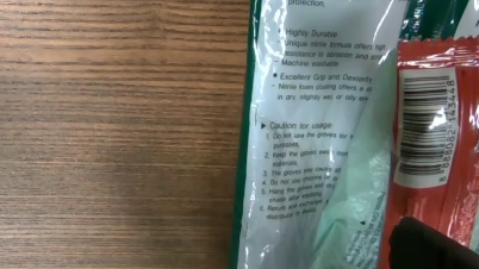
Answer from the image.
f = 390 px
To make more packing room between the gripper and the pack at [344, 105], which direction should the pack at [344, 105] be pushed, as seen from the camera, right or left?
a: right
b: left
a
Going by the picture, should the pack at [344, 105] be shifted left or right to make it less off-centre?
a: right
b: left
b
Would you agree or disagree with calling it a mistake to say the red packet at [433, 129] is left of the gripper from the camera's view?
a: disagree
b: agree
b
